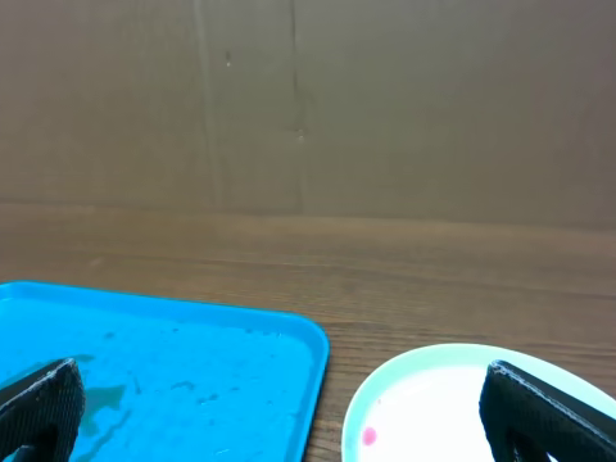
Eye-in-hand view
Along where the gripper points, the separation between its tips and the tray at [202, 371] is 0.20 m.
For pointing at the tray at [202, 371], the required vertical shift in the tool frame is down.
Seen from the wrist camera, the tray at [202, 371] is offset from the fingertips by 0.07 m to the left.
